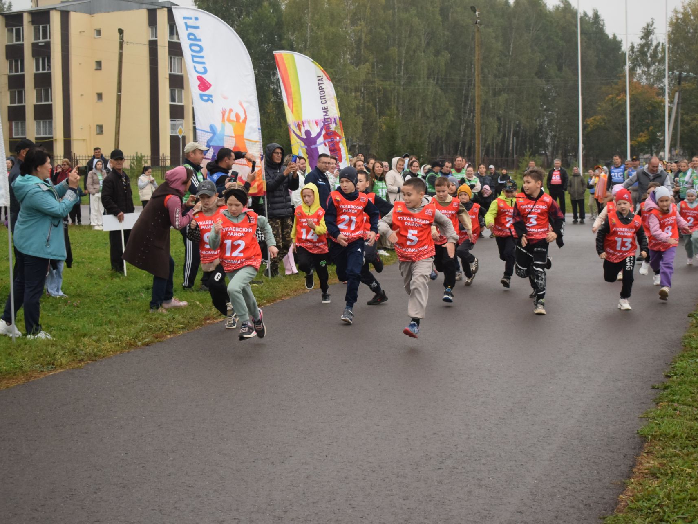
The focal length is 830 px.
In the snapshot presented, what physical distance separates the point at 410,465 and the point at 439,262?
7278 millimetres

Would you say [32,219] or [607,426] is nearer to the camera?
[607,426]

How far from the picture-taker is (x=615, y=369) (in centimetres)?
783

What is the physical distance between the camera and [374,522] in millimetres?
4362

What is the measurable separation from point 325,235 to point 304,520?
7.31 metres

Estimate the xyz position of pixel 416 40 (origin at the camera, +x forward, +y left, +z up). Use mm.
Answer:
(64005, -5216, 17182)

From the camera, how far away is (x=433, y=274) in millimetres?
14015

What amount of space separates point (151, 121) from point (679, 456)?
59261 mm

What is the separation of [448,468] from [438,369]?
2646mm

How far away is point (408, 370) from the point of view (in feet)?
25.4

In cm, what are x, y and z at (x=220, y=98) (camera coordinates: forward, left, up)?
(1234, 192, 244)

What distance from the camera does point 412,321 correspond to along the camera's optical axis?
9.16 m

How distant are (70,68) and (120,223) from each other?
53.0m

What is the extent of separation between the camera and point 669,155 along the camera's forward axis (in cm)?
6421

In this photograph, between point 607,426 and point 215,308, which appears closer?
point 607,426

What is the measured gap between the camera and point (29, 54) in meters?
62.6

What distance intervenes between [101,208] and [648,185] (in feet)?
45.9

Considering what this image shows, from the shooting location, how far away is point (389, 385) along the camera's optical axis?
7219mm

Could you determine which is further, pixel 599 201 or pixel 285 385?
pixel 599 201

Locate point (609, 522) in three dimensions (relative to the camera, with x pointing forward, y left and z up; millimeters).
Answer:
(4351, -1376, -1377)

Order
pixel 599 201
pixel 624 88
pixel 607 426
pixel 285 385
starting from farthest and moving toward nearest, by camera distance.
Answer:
pixel 624 88 > pixel 599 201 > pixel 285 385 > pixel 607 426

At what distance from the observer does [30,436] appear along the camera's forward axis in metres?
5.88

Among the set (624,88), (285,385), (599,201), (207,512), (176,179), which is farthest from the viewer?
(624,88)
